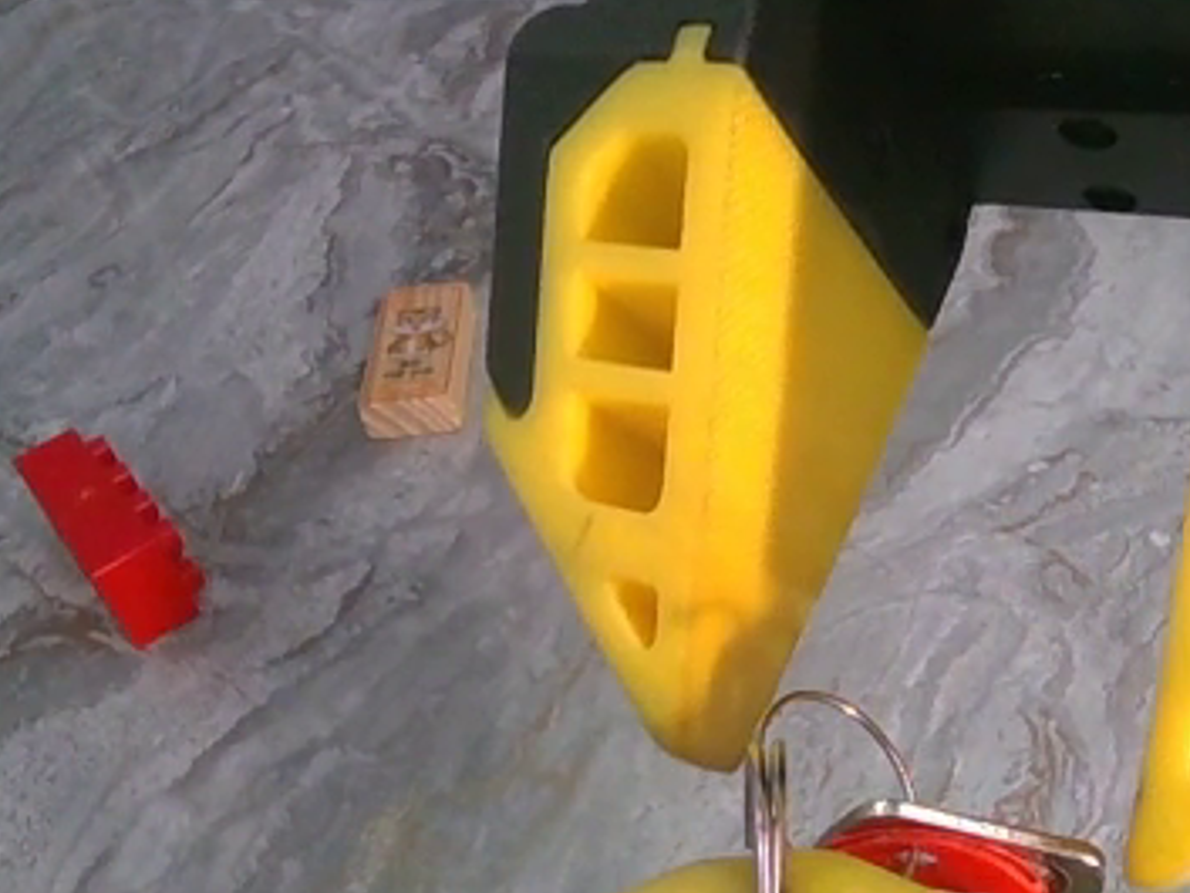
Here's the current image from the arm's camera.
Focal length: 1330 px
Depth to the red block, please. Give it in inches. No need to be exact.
14
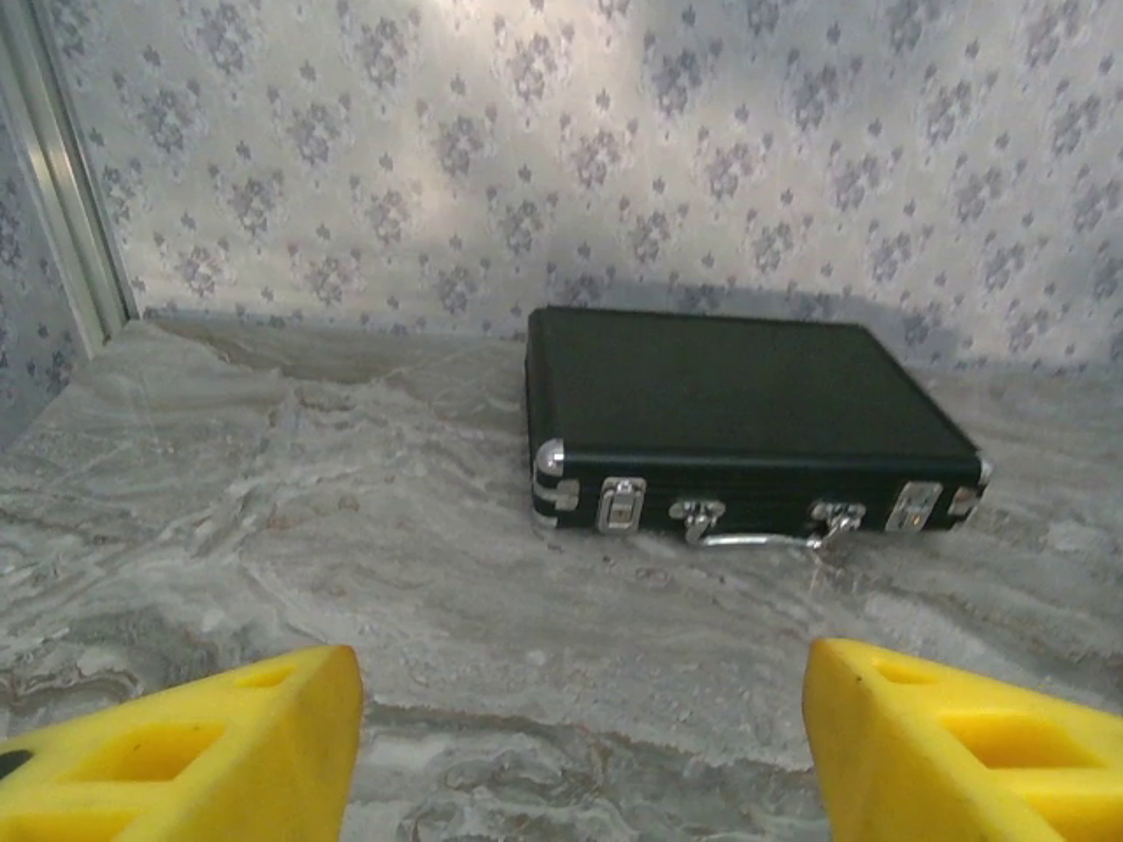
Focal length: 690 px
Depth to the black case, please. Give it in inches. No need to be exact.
18
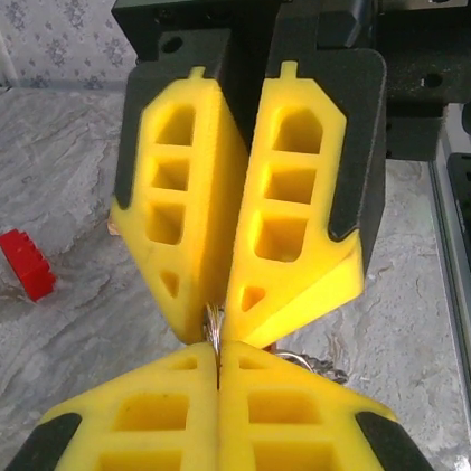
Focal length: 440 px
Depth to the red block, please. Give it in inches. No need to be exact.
14
